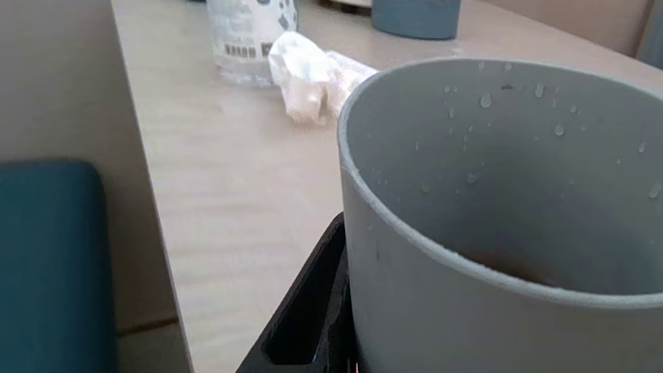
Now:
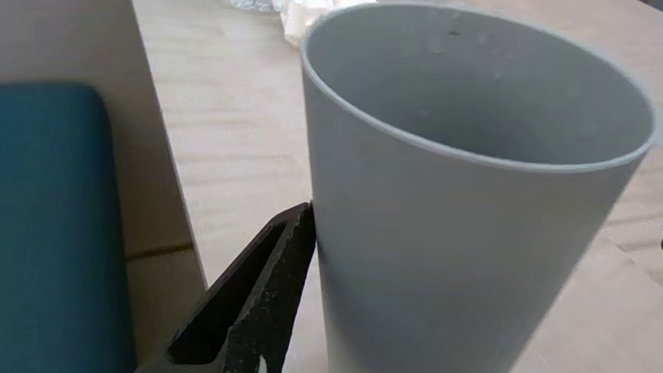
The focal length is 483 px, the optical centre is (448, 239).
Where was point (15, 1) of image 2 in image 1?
[15, 83]
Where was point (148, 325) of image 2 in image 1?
out of view
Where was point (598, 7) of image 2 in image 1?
[595, 67]
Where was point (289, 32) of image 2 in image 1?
[291, 107]
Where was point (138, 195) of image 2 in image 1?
[131, 268]
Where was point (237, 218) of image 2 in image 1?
[238, 322]
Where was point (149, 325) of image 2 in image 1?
out of view
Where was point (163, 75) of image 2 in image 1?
[158, 158]
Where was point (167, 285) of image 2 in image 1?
[160, 361]
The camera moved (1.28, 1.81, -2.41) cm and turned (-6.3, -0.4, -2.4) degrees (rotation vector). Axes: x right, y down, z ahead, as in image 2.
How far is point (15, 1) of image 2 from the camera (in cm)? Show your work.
Match in image 1: (15, 83)
Lens distortion: small
Without the rotation = (15, 83) rotated by (6.3, 0.4, 2.4) degrees = (10, 4)
Disparity in x = 10 − 15 = -5 px, too small to triangulate
Depth by eye ≈ 78.6 cm
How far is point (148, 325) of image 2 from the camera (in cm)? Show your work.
Match in image 1: out of view, so can't triangulate
Depth by eye ≈ 97.4 cm
